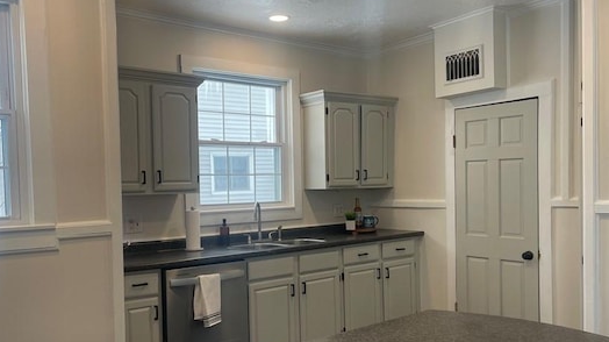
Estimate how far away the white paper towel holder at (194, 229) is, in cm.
373.8
